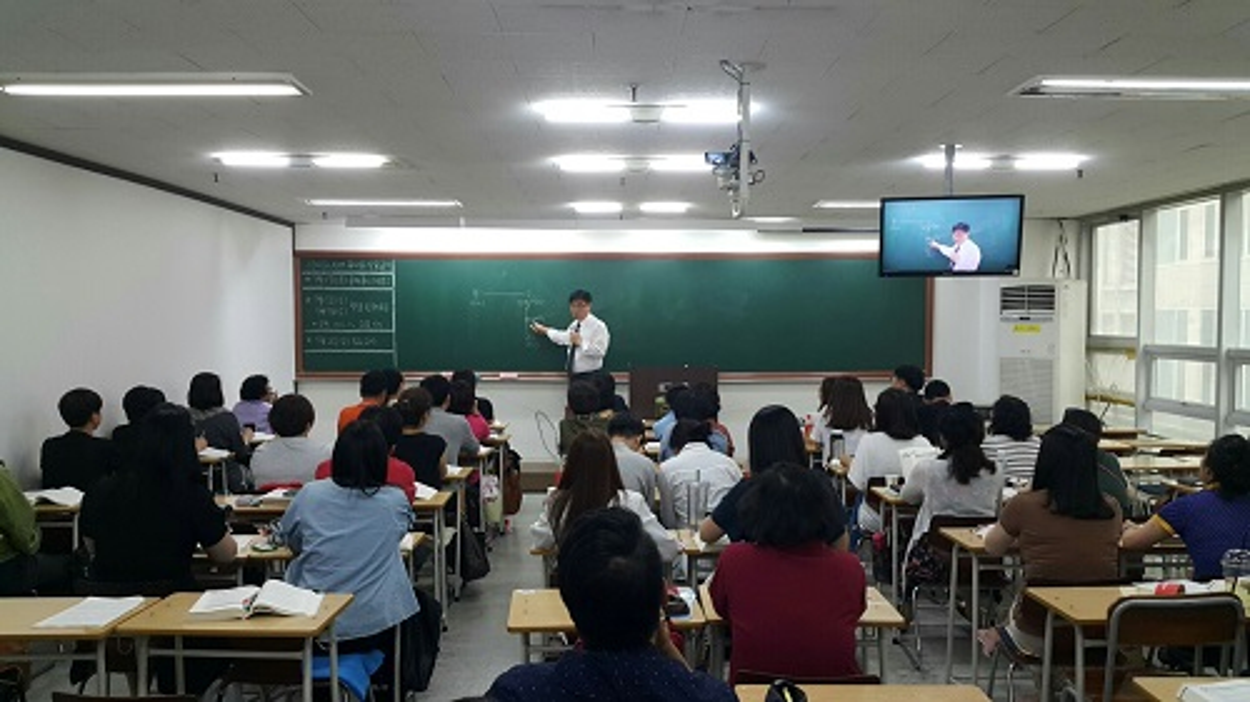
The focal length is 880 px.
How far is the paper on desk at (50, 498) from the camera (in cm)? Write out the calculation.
Opposite edges: (24, 493), (82, 498)
Real span ≈ 32.0 cm
Span in the image = √((82 - 24)² + (498 - 493)²) = 58 px
Distance from the camera = focal length · real span / span in the image = 880 · 32.0 / 58 = 485.5 cm
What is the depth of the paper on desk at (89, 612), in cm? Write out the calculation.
Opposite edges: (33, 626), (145, 599)
Real span ≈ 38.4 cm
Span in the image = √((145 - 33)² + (626 - 599)²) = 115 px
Distance from the camera = focal length · real span / span in the image = 880 · 38.4 / 115 = 293.8 cm
